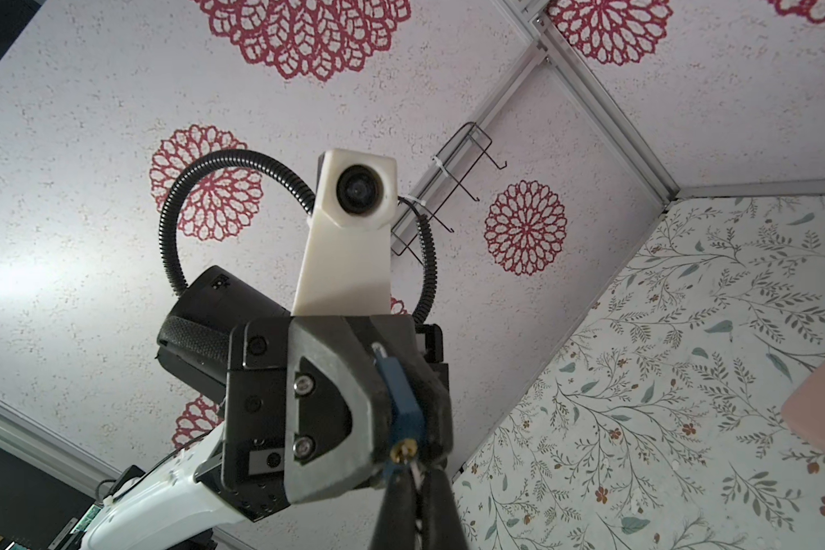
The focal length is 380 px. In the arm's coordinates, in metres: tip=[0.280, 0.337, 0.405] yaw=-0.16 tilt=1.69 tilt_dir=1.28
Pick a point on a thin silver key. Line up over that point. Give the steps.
Thin silver key: pixel (415, 472)
Where the gripper would land: below the image
Gap right in the image ≈ 0.005 m
Gap up in the image ≈ -0.001 m
Image right, in the arm's axes = (cos(yaw), sin(yaw)) = (cos(-0.16), sin(-0.16)) = (0.987, -0.159)
Image up, in the arm's axes = (-sin(yaw), cos(yaw)) = (0.159, 0.987)
Move = gap right × image right + gap up × image up = 0.005 × (0.987, -0.159) + (-0.001) × (0.159, 0.987) = (0.005, -0.002) m
New position = tip + move = (0.280, 0.337) + (0.005, -0.002) = (0.285, 0.335) m
Length of the move = √(0.005² + (-0.002)²) = 0.005 m
Lined up to begin with (within 0.02 m)? 0.005 < 0.02, so yes
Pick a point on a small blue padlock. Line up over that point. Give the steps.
Small blue padlock: pixel (401, 399)
Where the gripper would land: below the image
Gap right in the image ≈ 0.007 m
Gap up in the image ≈ 0.016 m
Image right, in the arm's axes = (cos(yaw), sin(yaw)) = (cos(-0.16), sin(-0.16)) = (0.987, -0.159)
Image up, in the arm's axes = (-sin(yaw), cos(yaw)) = (0.159, 0.987)
Move = gap right × image right + gap up × image up = 0.007 × (0.987, -0.159) + 0.016 × (0.159, 0.987) = (0.009, 0.015) m
New position = tip + move = (0.280, 0.337) + (0.009, 0.015) = (0.289, 0.352) m
Length of the move = √(0.009² + 0.015²) = 0.017 m
Lined up to begin with (within 0.02 m)? 0.017 < 0.02, so yes
